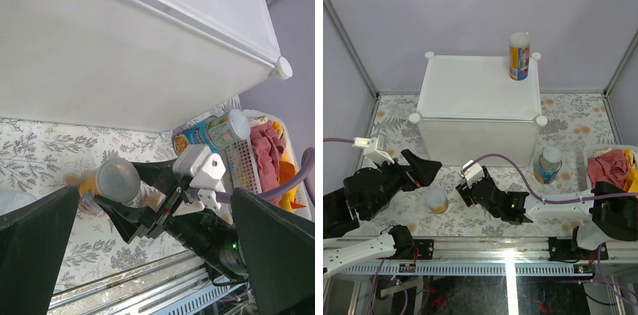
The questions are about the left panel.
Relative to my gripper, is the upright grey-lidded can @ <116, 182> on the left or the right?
It's left for the upright grey-lidded can @ <116, 182>.
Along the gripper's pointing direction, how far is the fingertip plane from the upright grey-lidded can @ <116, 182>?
Something like 12.3 cm.
